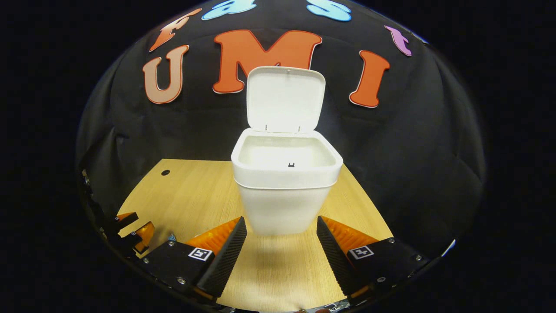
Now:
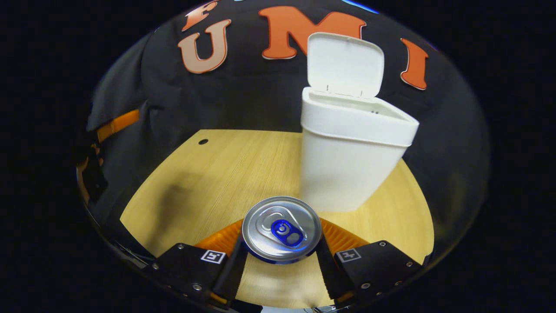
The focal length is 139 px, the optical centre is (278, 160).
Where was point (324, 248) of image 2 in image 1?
on the gripper
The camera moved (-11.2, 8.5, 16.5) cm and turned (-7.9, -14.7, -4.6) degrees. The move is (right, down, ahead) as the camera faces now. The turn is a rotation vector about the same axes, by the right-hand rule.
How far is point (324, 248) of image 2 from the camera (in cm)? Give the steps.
Same point in image 1: it moves with the camera, so can't triangulate
Estimated depth ≈ 7.5 cm
